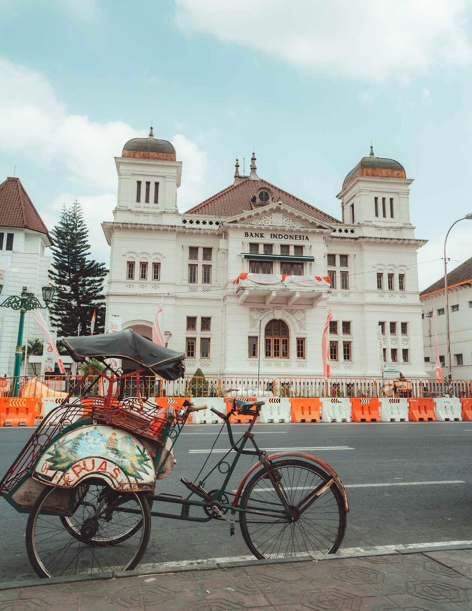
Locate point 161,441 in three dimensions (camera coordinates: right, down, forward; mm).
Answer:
(-647, 1175, 4004)

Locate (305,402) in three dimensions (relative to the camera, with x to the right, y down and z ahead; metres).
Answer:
(2.80, 3.94, 18.72)

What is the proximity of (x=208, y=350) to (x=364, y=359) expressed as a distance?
39.7 ft

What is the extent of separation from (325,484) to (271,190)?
34.2m

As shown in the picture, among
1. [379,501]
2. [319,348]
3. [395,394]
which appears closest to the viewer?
[379,501]

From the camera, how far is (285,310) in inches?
1321

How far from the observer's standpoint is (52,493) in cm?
362

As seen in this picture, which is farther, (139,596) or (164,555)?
(164,555)

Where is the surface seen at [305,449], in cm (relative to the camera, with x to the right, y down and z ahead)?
(147, 305, 977)

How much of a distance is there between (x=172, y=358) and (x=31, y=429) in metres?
12.1

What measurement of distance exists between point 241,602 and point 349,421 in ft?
53.8

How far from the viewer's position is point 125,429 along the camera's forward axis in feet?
12.6

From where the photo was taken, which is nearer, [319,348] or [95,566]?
[95,566]

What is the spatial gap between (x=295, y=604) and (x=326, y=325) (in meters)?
28.1

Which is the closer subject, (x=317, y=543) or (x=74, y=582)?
(x=74, y=582)

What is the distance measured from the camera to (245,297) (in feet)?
107

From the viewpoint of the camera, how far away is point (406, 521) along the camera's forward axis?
16.9ft

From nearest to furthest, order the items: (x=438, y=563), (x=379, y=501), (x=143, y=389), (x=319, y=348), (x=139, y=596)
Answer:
1. (x=139, y=596)
2. (x=438, y=563)
3. (x=379, y=501)
4. (x=143, y=389)
5. (x=319, y=348)

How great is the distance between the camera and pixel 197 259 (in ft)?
116

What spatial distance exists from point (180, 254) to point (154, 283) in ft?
10.00

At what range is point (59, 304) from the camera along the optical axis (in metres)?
43.8

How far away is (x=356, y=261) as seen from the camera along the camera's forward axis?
37.3 meters

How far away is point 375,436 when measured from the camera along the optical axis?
507 inches
